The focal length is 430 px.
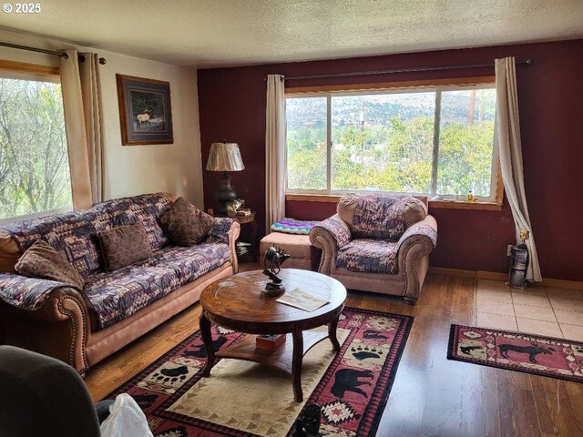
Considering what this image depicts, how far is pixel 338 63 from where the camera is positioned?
4.67 metres

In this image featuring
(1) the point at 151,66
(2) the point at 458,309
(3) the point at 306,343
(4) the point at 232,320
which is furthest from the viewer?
(1) the point at 151,66

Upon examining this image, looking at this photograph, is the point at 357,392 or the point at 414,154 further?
the point at 414,154

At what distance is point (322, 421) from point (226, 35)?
2.93m

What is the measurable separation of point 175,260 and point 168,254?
0.76 ft

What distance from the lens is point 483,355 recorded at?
287 centimetres

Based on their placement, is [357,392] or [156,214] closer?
[357,392]

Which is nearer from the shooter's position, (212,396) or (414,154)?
(212,396)

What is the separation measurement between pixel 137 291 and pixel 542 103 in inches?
155

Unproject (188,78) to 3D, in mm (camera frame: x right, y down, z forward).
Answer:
(-1260, -1704, 5184)

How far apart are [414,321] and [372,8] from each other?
7.68 feet

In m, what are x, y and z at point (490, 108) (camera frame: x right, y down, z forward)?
(1.99, -1.10, 4.25)

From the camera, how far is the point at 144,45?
3781 mm

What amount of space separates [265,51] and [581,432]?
3.82 m

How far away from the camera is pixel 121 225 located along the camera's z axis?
12.3ft

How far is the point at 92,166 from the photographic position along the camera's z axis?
383cm

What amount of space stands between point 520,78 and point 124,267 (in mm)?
3967

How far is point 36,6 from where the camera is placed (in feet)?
8.54

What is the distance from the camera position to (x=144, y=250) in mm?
3648

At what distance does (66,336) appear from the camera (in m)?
2.50

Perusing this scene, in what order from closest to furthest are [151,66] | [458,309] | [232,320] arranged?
[232,320] → [458,309] → [151,66]

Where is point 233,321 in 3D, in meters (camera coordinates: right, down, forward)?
(-0.31, 0.56, 2.31)

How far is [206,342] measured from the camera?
8.74 ft
